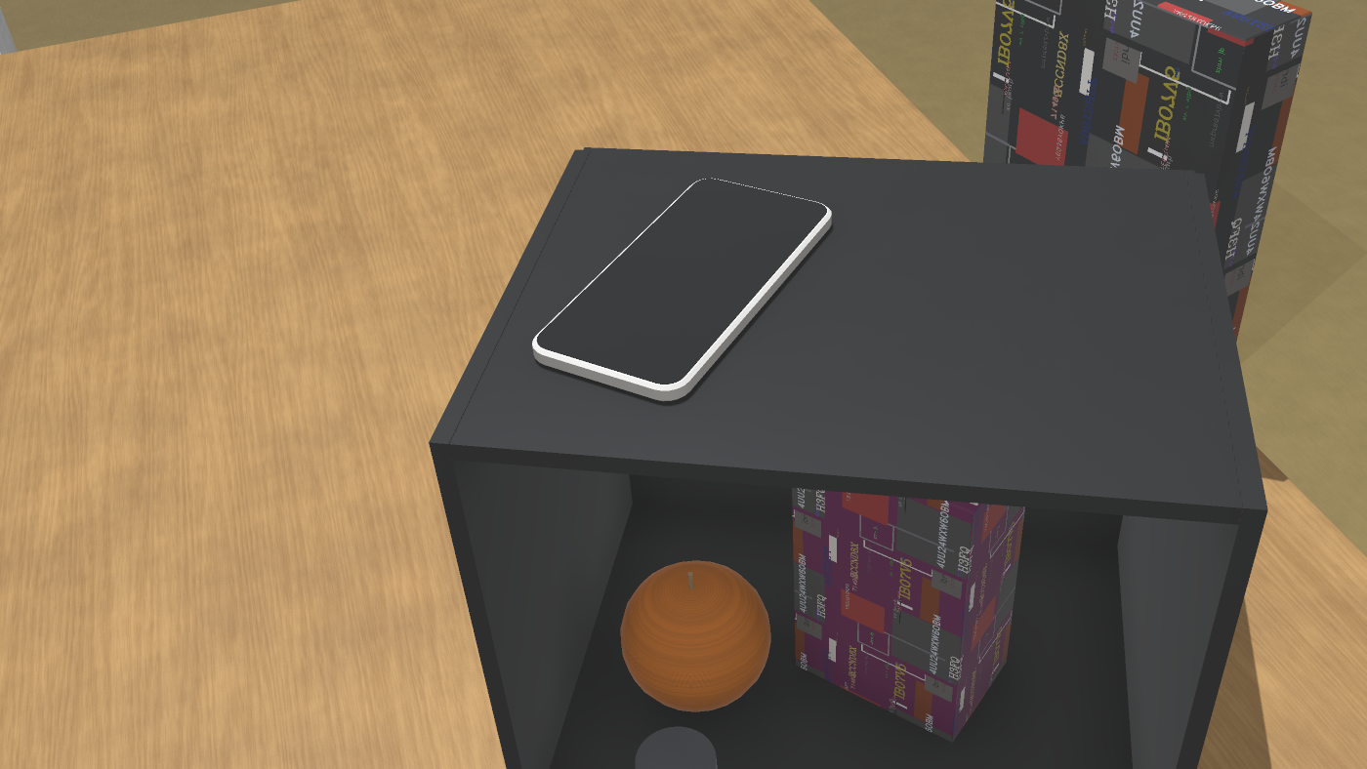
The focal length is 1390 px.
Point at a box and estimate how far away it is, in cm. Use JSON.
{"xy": [905, 599], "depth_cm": 66.0}
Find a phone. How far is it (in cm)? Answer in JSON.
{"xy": [683, 289], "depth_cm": 58.5}
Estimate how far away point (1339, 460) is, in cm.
221.4
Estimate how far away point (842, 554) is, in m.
0.669
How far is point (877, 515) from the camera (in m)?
0.638
